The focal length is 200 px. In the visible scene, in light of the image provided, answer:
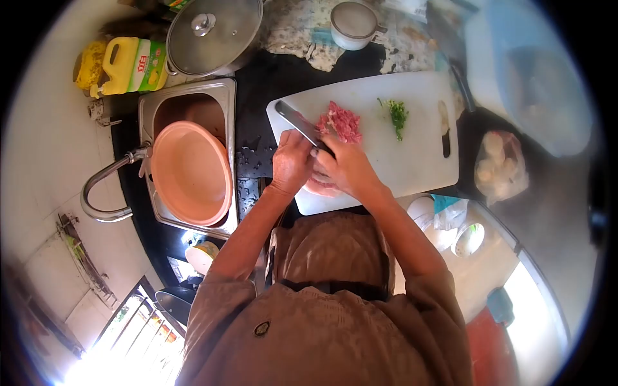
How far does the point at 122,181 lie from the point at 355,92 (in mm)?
824

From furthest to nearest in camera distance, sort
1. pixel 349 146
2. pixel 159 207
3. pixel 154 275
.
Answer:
pixel 154 275 > pixel 159 207 > pixel 349 146

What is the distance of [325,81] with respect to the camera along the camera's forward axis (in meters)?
0.369

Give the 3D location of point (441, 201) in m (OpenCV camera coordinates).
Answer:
(0.668, 0.009, 0.770)

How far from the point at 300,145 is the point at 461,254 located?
1.433m

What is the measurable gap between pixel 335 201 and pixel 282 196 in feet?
0.522

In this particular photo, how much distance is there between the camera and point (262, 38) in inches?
12.04

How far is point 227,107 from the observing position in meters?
0.414

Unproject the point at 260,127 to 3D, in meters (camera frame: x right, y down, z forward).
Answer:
(-0.095, -0.169, 0.431)

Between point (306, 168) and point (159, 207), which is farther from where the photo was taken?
point (159, 207)

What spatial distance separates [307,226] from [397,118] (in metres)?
0.352

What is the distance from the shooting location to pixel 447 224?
2.542 ft

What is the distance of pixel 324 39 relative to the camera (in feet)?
1.066

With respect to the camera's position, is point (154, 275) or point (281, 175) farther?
point (154, 275)

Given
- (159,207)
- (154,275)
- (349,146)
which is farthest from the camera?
(154,275)

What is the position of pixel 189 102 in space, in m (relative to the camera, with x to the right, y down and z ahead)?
(-0.394, -0.340, 0.550)

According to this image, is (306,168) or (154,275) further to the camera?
(154,275)

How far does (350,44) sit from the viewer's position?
11.55 inches

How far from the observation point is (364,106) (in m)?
0.373

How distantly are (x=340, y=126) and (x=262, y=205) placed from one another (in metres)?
0.226

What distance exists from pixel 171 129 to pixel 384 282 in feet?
2.247

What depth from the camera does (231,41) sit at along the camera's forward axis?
0.330 meters

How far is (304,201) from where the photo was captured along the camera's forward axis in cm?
49.3
